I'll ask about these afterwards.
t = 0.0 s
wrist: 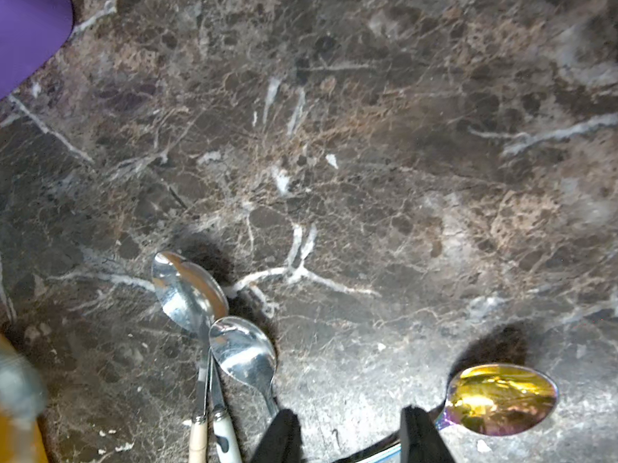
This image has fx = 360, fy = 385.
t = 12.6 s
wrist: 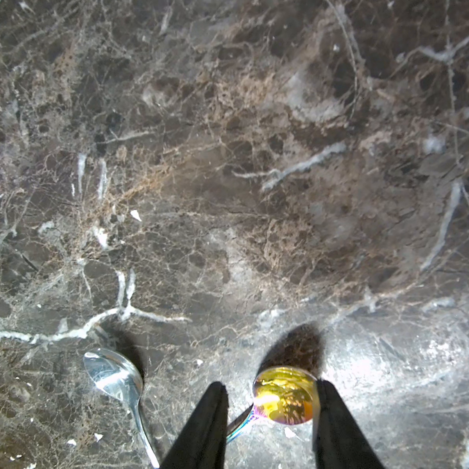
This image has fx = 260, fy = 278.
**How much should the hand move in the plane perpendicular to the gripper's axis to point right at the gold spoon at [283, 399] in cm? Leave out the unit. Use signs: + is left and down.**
[-0.8, +4.8]

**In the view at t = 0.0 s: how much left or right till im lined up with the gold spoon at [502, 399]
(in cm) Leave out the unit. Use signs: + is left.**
-7.0

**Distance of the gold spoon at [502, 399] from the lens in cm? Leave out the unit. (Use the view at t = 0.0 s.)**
16.1

